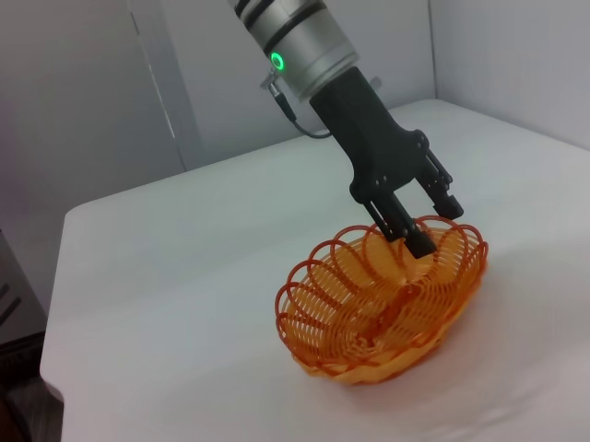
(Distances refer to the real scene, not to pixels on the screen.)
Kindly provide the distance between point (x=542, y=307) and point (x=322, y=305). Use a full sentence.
Point (x=322, y=305) lies at a distance from point (x=542, y=307) of about 0.159 metres.
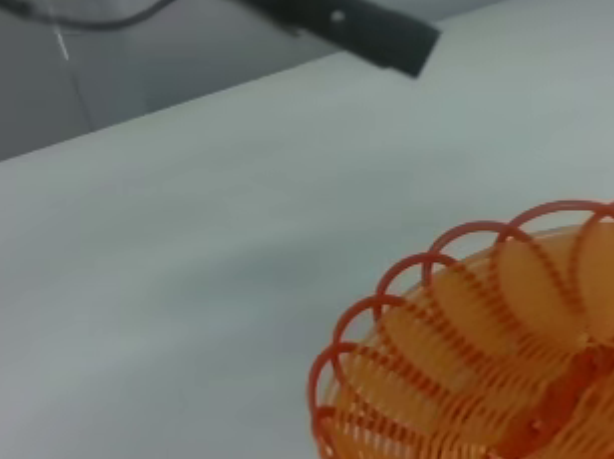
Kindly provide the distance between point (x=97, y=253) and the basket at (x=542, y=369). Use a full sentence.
The basket at (x=542, y=369) lies at a distance from point (x=97, y=253) of about 0.302 metres.
